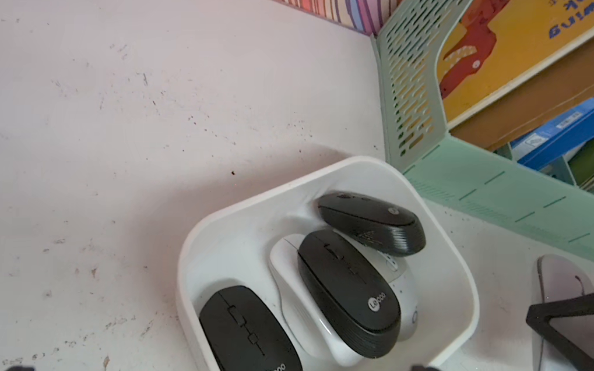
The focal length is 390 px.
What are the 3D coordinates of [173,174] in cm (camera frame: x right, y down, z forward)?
(-11.7, -1.0, 35.2)

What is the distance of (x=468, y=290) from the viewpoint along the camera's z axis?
1.228 ft

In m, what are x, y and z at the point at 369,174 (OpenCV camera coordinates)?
(0.065, -0.011, 0.396)

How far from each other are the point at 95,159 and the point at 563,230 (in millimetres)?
525

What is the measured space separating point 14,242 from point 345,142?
355 millimetres

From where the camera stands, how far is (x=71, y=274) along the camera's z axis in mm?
270

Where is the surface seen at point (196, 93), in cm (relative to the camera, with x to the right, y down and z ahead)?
(-11.0, -9.4, 41.1)

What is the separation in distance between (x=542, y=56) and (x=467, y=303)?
8.87 inches

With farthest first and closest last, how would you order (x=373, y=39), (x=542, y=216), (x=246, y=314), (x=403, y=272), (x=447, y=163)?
(x=373, y=39) > (x=542, y=216) > (x=447, y=163) > (x=403, y=272) > (x=246, y=314)

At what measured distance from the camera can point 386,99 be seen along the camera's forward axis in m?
0.547

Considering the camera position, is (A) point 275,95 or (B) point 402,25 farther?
(B) point 402,25

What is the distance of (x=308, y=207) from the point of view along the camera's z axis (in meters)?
0.396

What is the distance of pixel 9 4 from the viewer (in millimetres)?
348

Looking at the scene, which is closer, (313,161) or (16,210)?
(16,210)

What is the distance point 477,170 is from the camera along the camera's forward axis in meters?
0.447

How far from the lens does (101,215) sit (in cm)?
30.1

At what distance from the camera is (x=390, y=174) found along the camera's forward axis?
0.392 m

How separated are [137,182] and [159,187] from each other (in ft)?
0.067

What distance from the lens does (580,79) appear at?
395 millimetres

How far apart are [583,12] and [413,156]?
0.179 meters

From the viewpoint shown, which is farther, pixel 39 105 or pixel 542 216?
pixel 542 216

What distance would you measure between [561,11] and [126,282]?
450mm

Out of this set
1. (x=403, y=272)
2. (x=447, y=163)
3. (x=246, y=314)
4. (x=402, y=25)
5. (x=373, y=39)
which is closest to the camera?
(x=246, y=314)
